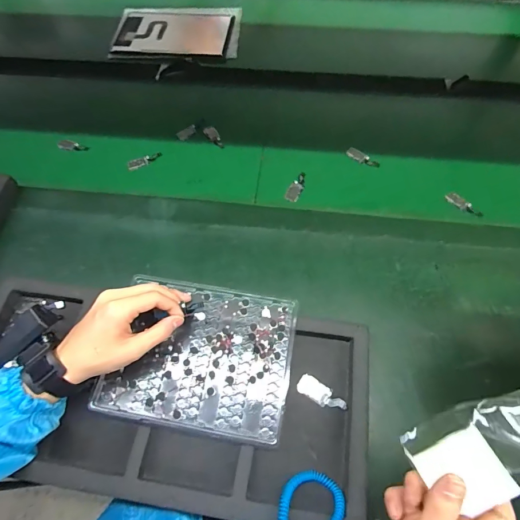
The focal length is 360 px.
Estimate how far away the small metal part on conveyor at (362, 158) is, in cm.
62.2
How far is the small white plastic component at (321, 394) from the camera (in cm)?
42.2
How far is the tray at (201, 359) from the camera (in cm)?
42.9
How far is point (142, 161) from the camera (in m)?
0.62
